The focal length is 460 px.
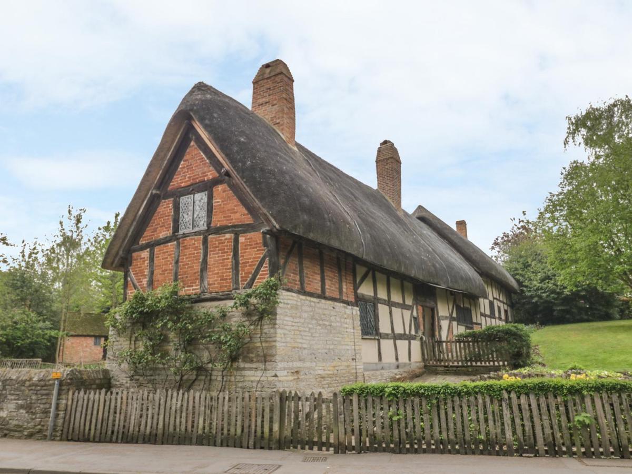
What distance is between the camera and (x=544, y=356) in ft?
60.8

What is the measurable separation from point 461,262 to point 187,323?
12.8 meters

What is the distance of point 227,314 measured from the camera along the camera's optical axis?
8930mm

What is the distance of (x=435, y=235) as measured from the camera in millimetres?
21672

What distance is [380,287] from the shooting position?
12.7m

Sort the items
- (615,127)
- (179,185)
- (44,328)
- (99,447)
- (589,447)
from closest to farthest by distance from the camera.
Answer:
(589,447), (99,447), (179,185), (615,127), (44,328)

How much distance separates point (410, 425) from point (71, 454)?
5213 millimetres

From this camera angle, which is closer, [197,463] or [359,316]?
[197,463]

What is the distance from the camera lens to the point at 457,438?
21.9ft

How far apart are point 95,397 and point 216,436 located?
2.59m

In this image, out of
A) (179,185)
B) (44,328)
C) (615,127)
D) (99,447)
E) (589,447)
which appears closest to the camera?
(589,447)

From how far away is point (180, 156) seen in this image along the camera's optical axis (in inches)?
422

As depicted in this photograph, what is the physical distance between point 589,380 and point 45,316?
3319 centimetres

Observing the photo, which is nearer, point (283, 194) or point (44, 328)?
point (283, 194)

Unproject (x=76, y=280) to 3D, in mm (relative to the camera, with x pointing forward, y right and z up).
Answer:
(28172, -14684, -2692)

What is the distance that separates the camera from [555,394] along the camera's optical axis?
6.62m

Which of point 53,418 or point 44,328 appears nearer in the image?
point 53,418

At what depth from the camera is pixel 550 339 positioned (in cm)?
2300

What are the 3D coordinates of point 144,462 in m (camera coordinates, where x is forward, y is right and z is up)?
(6.41, -2.39, -3.15)

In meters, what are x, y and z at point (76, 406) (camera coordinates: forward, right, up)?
(8.61, -4.49, -3.17)

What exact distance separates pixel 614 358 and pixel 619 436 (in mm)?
11448

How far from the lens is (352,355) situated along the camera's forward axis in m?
10.7

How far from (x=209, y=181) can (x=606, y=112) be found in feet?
78.9
